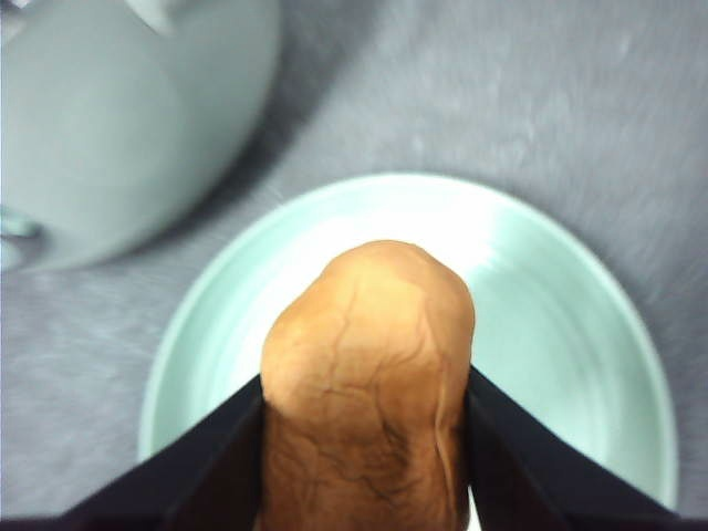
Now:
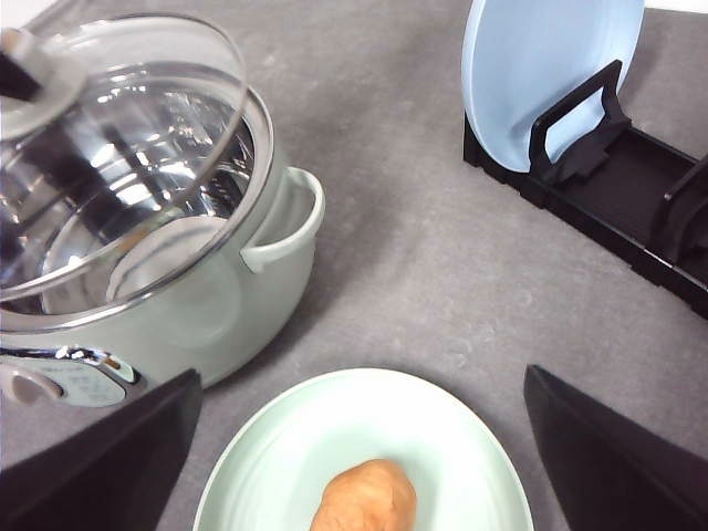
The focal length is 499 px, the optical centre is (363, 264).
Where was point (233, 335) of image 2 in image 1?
[155, 146]
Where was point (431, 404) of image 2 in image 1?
[475, 214]
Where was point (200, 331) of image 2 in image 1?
[87, 137]
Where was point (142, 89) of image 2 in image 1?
out of view
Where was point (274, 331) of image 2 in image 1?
[230, 143]
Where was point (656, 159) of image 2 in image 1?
out of view
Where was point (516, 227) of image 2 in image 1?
out of view
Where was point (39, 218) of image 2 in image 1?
out of view
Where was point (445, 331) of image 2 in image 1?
[490, 110]
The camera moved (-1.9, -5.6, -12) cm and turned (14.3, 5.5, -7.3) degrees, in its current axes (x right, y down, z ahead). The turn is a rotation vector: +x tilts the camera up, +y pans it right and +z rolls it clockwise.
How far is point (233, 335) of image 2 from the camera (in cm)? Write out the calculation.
In image 1: (155, 146)
Lens distortion: small
With the camera's turn undone = (155, 146) rotated by (-14.3, -5.5, 7.3) degrees = (114, 242)
Parallax in x = 114 - 233 = -119 px
Pixels from centre = 114 - 363 = -249 px
Depth = (focal length * move right - pixels from centre * move ahead) / parallax = (499 * (-1.9) - (-249) * (-12)) / (-119) = (-948.1 - 2988) / (-119) = -3936.1 / (-119) = 33.1 cm
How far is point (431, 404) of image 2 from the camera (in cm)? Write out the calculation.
In image 1: (475, 214)
Lens distortion: small
With the camera's turn undone = (475, 214) rotated by (-14.3, -5.5, 7.3) degrees = (424, 350)
Parallax in y = 350 - 404 = -54 px
Pixels from centre = 350 - 264 = 86 px
Depth = (focal length * move down - pixels from centre * move ahead) / parallax = (499 * (-5.6) - 86 * (-12)) / (-54) = (-2794.4 - (-1032)) / (-54) = -1762.4 / (-54) = 32.6 cm
